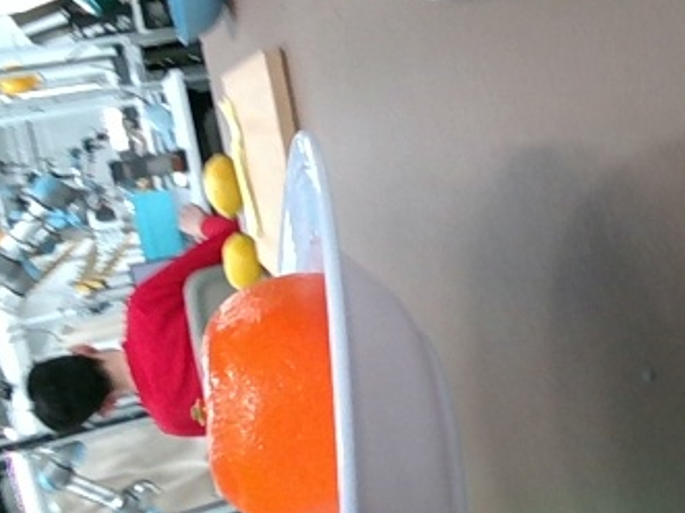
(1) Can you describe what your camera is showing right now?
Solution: The view is turned sideways and shows a bright orange fruit in a pale bowl on a brownish-grey surface, with yellow items, a wooden board, a person and robot arms in a workspace beyond.
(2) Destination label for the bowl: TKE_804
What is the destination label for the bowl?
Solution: The bowl's destination label is TKE_804.
(3) farther from camera: the orange seen at (267, 400) than point (299, 102)? Write 1 for yes and 0 for no.
Solution: 0
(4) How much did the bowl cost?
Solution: I can't tell from the photo.
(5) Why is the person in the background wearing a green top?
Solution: The top is red, not green.
(6) Which is the far one, point (179, 385) or point (582, 220)? Answer in a sentence.
Solution: Of point (179, 385) and point (582, 220), the camera is farther from point (179, 385).
